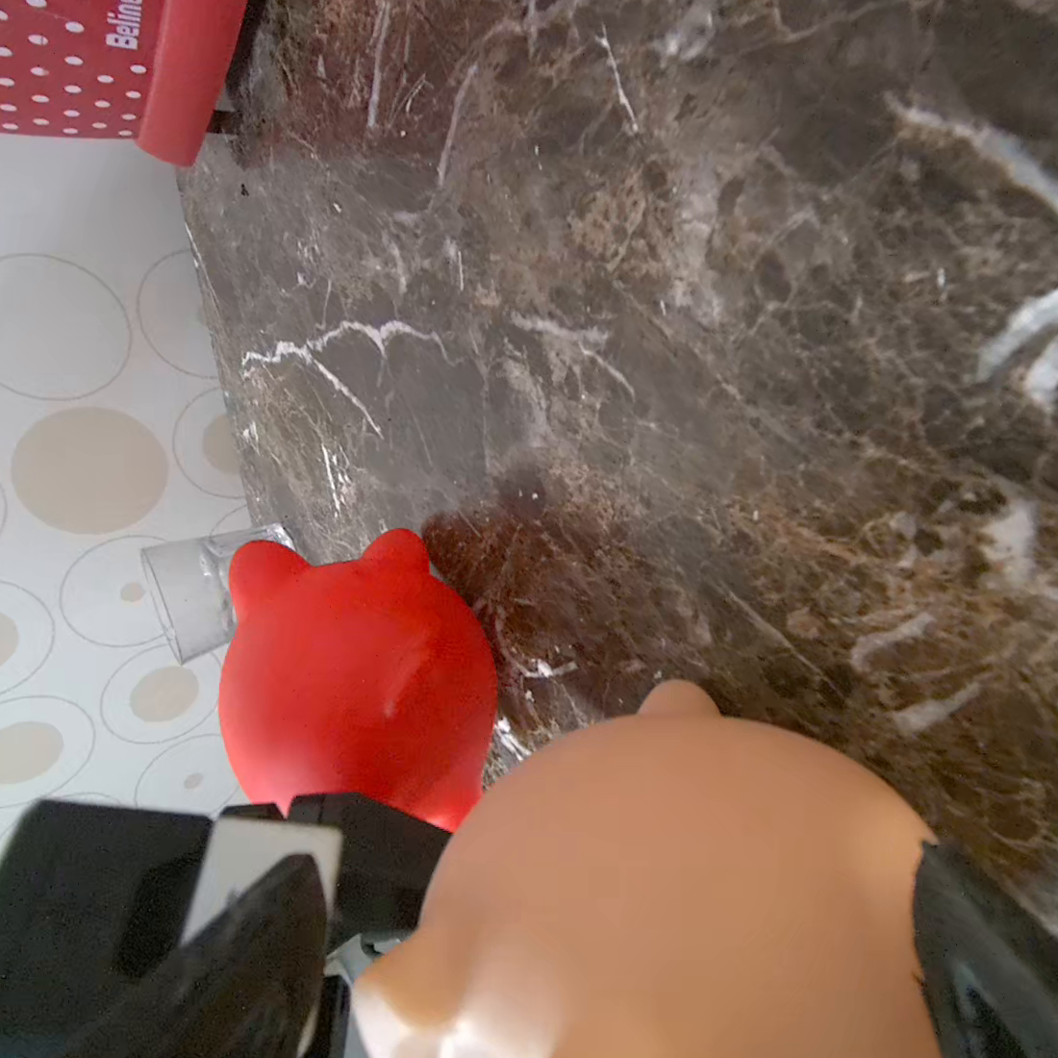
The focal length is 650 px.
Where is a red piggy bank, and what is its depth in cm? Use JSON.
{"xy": [360, 675], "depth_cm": 23.1}
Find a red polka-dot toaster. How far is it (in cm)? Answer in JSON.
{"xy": [58, 37], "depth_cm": 27.2}
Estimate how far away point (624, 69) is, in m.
0.16
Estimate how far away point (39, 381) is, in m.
0.51
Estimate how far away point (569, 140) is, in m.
0.18
